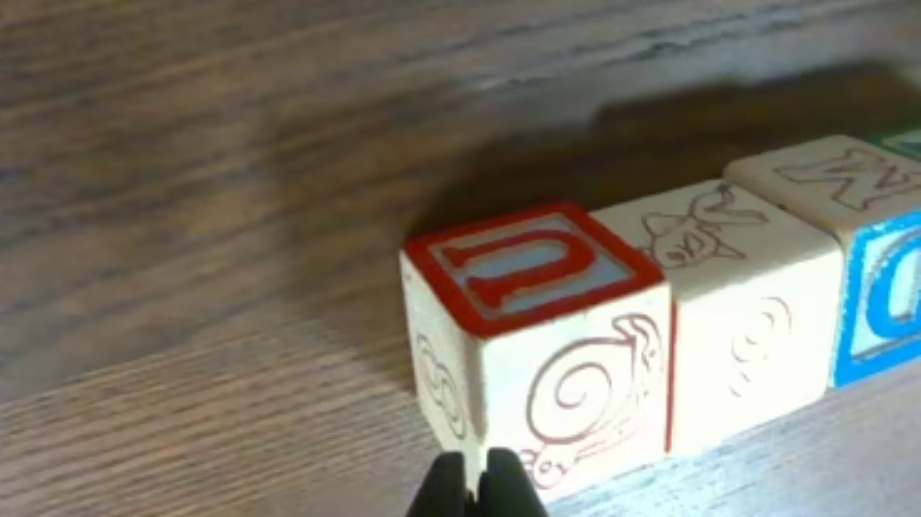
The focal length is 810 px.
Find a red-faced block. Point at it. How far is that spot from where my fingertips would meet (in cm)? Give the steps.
Where the fingertips would meet: pixel (476, 493), depth ≈ 9.5 cm
Red-faced block: pixel (535, 295), depth ≈ 10.8 cm
Forward = object depth − fingertip depth = 10.8 − 9.5 = 1.3 cm
Right of the fingertips ≈ 0.8 cm
Down from the fingertips ≈ -2.2 cm
Straight-line distance = √(forward² + right² + down²) = √(1.3² + 0.8² + (-2.2)²) = 2.7 cm
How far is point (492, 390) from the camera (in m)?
0.103
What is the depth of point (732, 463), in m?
0.177
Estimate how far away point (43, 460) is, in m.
0.113
